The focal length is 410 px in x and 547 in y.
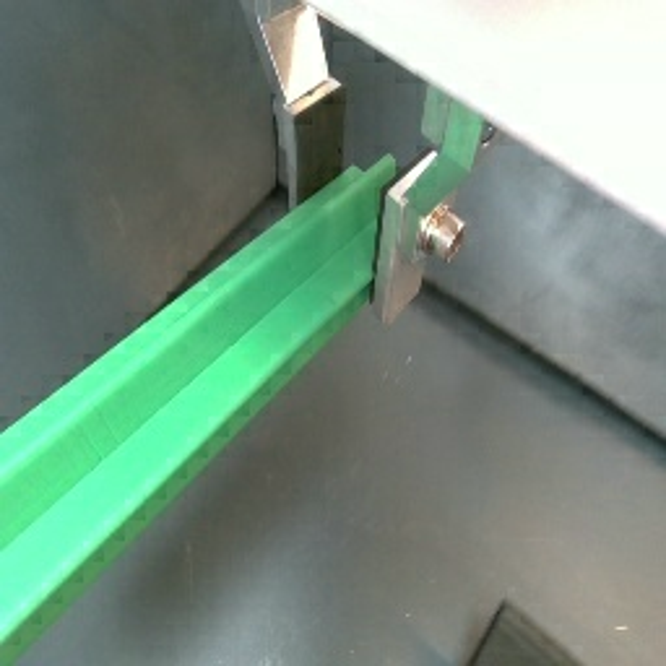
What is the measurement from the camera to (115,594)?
17.4cm

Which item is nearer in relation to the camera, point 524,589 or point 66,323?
point 524,589

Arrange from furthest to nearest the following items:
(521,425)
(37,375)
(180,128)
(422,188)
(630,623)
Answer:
(180,128) > (521,425) > (37,375) > (630,623) > (422,188)

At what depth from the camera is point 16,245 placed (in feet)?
0.639

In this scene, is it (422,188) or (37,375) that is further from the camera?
(37,375)

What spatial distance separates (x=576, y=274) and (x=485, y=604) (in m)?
0.143

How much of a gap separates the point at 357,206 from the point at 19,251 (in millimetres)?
167

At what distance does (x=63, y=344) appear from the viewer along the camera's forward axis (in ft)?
0.680

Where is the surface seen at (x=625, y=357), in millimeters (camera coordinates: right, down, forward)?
(163, 9, 219)

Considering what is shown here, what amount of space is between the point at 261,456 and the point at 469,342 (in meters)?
0.135

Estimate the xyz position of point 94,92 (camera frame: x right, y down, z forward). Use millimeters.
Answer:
(-124, -98, 217)

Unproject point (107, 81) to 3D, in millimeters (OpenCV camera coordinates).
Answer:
(-119, -105, 221)

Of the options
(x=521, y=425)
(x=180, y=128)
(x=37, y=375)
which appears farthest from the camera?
(x=180, y=128)

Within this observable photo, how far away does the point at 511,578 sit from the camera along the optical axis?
18.5cm

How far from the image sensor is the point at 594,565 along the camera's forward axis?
0.190m

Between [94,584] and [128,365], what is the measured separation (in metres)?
0.115

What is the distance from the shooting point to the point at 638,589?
18.6 centimetres

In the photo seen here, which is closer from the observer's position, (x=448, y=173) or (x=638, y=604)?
(x=448, y=173)

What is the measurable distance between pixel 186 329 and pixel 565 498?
0.643 feet

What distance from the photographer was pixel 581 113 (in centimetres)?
6.0

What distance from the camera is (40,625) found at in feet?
0.305

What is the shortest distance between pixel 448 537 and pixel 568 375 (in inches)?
4.31

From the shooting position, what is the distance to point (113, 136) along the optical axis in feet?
0.730
